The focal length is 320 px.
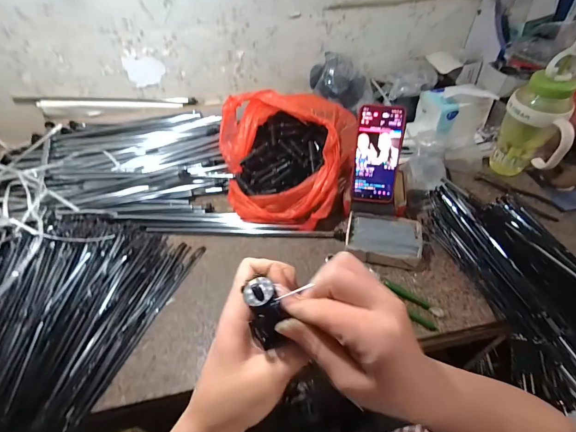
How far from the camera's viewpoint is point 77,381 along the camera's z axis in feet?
1.487

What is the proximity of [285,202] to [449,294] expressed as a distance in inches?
12.55

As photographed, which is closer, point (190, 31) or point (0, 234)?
point (0, 234)

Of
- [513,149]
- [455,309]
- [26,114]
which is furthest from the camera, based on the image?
[26,114]

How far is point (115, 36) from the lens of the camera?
0.702 metres

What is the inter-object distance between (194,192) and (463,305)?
1.867 ft

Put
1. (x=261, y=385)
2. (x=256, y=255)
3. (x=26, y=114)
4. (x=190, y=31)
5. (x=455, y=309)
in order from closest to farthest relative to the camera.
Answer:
(x=261, y=385) → (x=455, y=309) → (x=256, y=255) → (x=190, y=31) → (x=26, y=114)

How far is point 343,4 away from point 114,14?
0.482 m

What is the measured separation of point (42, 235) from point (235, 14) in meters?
0.567

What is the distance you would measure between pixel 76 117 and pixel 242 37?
43.8 cm

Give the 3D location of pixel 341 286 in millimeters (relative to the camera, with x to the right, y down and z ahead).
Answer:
(33, 43, 191)

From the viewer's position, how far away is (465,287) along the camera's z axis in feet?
1.671

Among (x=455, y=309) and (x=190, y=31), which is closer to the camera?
(x=455, y=309)

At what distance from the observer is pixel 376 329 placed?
0.570 feet

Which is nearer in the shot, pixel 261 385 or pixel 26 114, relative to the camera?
pixel 261 385

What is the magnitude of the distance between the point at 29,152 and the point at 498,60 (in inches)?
42.04

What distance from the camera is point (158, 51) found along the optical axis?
74.0cm

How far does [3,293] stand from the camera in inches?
18.86

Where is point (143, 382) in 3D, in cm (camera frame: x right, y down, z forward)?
(-19.8, 23.2, 45.8)

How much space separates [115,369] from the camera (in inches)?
18.47

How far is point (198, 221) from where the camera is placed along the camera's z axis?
0.632 metres

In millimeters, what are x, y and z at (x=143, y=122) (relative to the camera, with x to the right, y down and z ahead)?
(-341, -222, 791)

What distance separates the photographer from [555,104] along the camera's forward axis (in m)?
0.547
